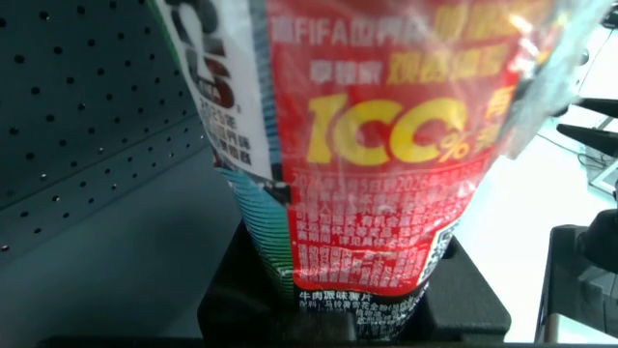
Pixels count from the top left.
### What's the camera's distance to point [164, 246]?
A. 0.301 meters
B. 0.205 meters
A.

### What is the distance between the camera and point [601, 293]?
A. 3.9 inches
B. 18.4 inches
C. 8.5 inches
B.

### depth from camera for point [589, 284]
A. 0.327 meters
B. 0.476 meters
B.

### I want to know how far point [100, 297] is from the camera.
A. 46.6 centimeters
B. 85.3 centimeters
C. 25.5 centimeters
C.

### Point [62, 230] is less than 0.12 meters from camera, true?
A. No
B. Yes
A.

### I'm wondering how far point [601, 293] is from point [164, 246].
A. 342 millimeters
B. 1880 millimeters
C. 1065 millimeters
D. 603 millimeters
D.

